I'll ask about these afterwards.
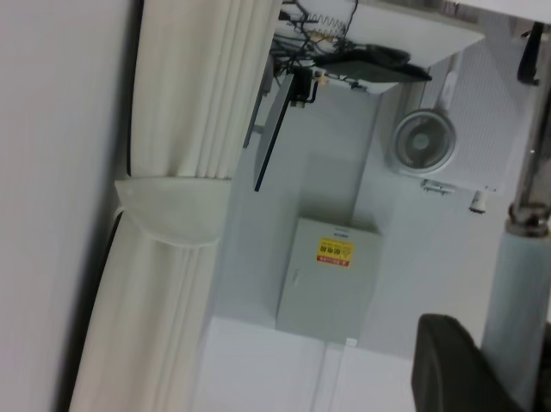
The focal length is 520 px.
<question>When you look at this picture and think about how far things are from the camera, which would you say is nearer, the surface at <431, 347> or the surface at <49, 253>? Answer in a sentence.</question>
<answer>Pretty sure it's the surface at <431, 347>.</answer>
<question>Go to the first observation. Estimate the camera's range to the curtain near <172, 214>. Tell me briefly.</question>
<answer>70 cm, roughly.</answer>
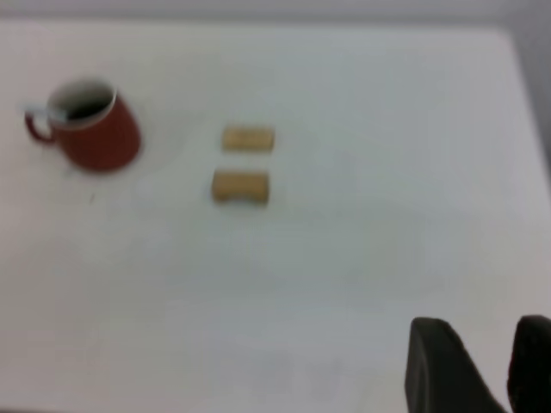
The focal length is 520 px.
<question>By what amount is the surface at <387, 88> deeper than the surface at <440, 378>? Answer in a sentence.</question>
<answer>It's 63 cm deeper.</answer>
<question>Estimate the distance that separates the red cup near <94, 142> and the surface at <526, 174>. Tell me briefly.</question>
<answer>About 51 cm.</answer>
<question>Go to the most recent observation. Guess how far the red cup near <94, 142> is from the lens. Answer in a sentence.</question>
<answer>It's 59 cm away.</answer>
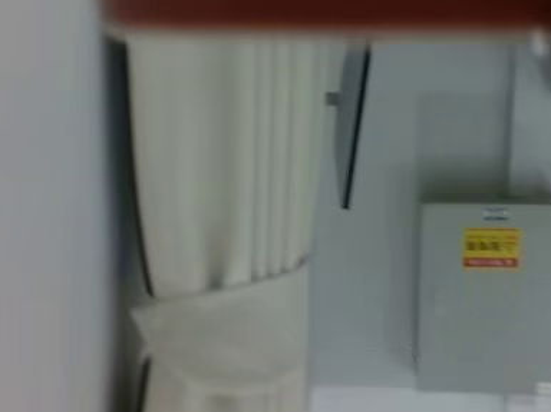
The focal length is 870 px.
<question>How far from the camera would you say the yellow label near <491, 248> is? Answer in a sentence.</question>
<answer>The camera is 285 cm from the yellow label near <491, 248>.</answer>
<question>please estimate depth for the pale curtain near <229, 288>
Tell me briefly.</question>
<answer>Somewhere near 74 cm.</answer>
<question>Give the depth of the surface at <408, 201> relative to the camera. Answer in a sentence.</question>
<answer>It's about 292 cm away.</answer>
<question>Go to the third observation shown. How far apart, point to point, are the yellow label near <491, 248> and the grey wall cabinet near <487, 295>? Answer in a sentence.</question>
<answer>That's roughly 16 cm.</answer>
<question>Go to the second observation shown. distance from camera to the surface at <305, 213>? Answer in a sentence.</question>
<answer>It's 61 cm away.</answer>
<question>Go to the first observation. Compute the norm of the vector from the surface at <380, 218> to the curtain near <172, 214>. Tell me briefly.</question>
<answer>230 cm</answer>
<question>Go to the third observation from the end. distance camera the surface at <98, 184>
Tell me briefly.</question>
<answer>About 67 cm from the camera.</answer>
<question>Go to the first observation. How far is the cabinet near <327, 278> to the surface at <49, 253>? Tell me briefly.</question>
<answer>Around 237 cm.</answer>
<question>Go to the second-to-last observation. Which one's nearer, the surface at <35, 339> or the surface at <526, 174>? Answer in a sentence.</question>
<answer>That's the surface at <35, 339>.</answer>
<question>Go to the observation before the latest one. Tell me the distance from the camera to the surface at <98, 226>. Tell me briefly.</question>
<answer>61 cm or so.</answer>
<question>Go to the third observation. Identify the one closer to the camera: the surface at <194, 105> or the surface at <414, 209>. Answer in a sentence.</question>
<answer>The surface at <194, 105> is closer.</answer>
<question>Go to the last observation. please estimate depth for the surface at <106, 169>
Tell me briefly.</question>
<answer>Around 71 cm.</answer>
